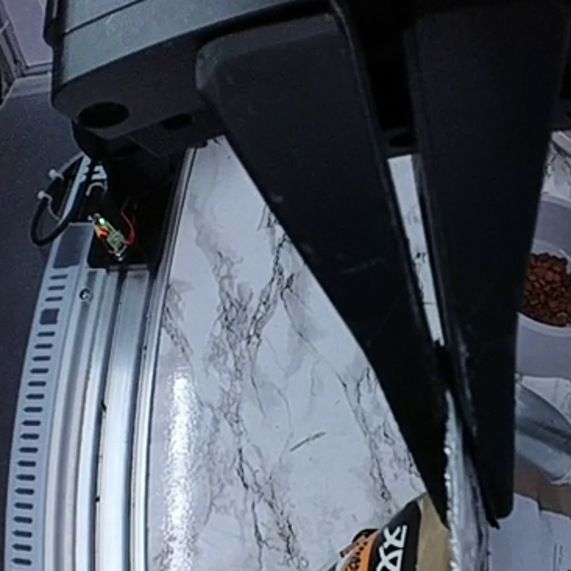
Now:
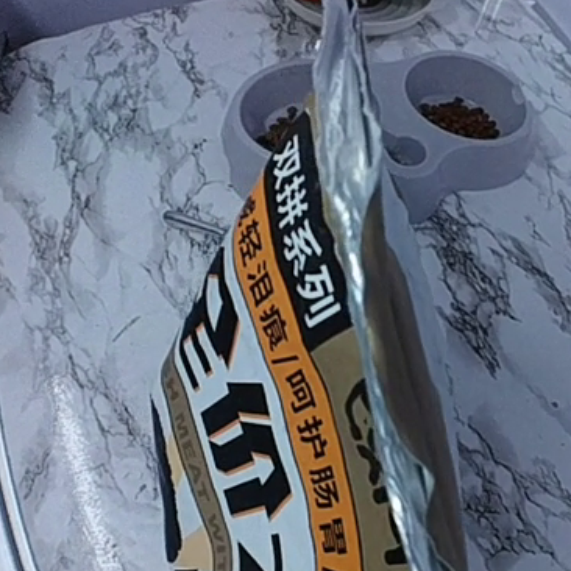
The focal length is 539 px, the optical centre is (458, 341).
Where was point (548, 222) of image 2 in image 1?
out of view
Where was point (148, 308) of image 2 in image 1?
[336, 426]
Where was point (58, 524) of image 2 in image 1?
out of view
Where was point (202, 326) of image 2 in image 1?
moved
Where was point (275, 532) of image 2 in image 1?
out of view
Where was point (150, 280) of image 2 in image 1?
[344, 395]
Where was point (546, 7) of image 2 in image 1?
out of view
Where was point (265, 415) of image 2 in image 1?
out of view
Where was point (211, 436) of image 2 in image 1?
moved
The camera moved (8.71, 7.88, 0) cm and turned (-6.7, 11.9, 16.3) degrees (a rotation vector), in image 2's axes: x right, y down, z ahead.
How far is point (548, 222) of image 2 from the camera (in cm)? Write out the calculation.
In image 1: out of view, so can't triangulate
Depth by eye ≈ 51.1 cm
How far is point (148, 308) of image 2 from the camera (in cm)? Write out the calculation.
In image 1: (336, 426)
Lens distortion: too large to triangulate
Depth by eye ≈ 36.8 cm
